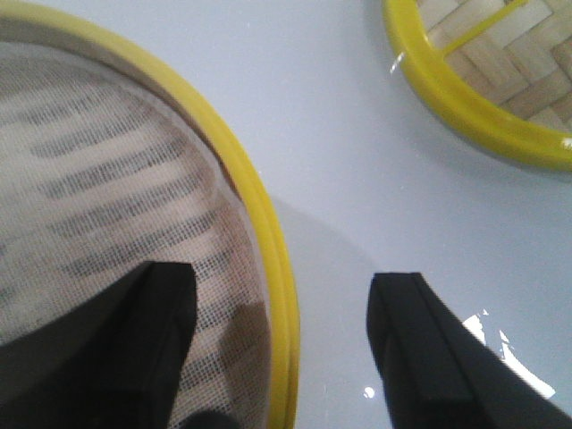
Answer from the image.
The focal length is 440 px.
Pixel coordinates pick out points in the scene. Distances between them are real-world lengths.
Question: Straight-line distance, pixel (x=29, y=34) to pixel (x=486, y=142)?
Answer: 226 millimetres

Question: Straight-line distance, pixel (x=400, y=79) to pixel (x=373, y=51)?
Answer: 25 millimetres

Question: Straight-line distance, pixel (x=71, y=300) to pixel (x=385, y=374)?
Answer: 136 millimetres

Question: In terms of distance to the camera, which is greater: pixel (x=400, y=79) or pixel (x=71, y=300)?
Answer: pixel (x=400, y=79)

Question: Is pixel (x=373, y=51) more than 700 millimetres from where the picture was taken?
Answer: no

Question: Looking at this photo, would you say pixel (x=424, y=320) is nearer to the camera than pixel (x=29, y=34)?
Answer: yes

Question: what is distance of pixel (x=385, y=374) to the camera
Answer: 97 millimetres

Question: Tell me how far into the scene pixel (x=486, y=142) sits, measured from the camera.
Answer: 244 millimetres

